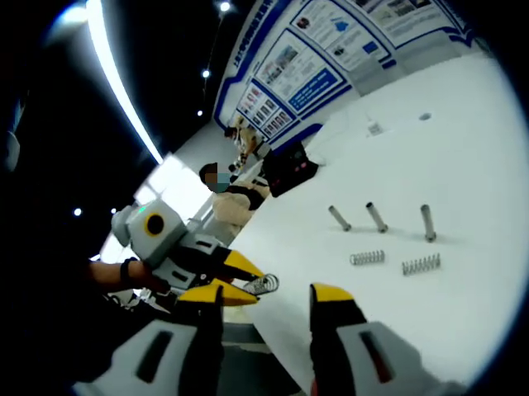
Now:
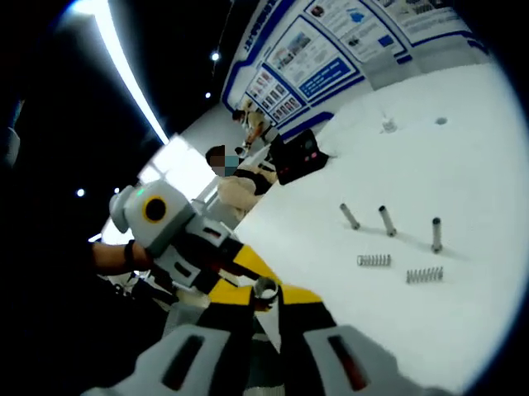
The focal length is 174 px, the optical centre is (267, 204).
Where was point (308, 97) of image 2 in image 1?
[298, 110]
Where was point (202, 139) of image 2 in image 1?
[196, 157]
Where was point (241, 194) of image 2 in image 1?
[236, 210]
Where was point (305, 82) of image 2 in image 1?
[294, 96]
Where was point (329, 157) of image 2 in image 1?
[318, 165]
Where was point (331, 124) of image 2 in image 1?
[319, 134]
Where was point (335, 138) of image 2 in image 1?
[324, 146]
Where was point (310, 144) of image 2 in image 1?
[299, 155]
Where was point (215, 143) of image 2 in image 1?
[208, 160]
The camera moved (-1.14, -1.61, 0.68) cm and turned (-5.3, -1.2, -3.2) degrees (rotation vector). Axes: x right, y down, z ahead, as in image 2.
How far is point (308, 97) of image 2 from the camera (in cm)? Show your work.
In image 1: (298, 110)
Lens distortion: too large to triangulate
Depth ≈ 238.4 cm
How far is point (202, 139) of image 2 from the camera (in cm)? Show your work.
In image 1: (196, 157)
Lens distortion: too large to triangulate
Depth ≈ 414.6 cm
